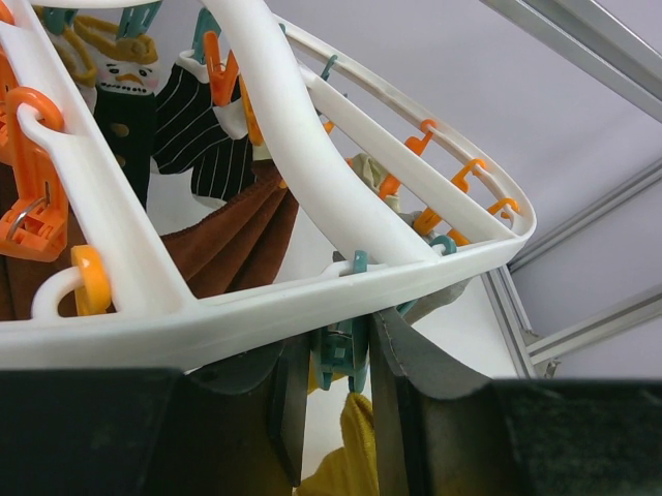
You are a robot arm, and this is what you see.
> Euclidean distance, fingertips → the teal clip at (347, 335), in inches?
0.9 inches.
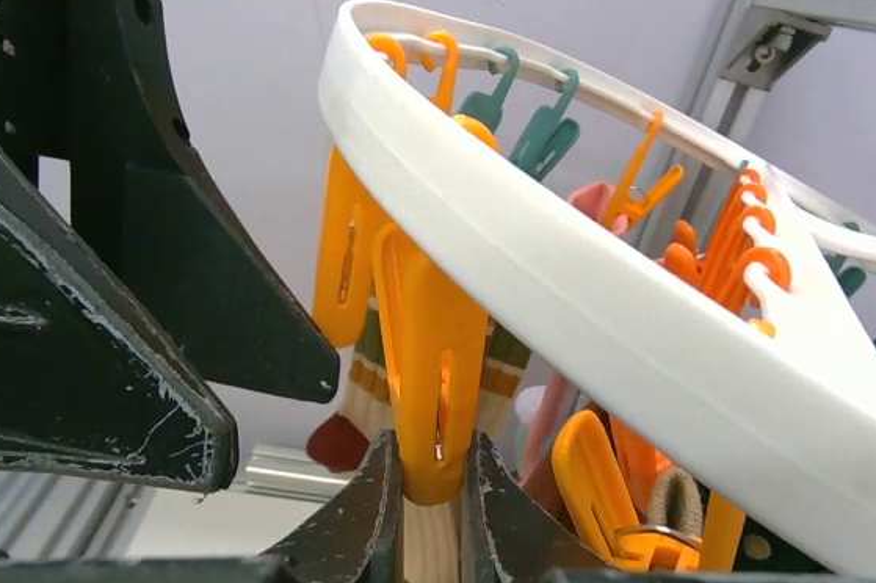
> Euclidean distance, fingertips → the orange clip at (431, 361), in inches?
1.7 inches.
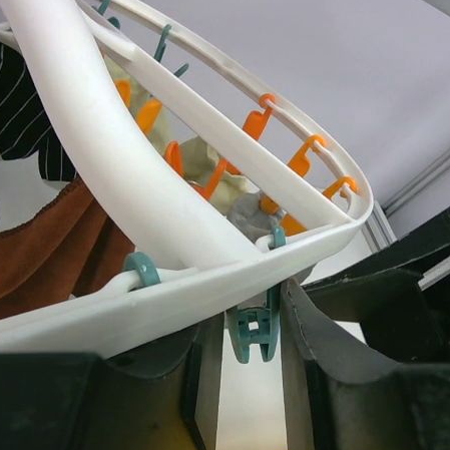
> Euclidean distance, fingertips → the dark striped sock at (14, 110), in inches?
8.7 inches.
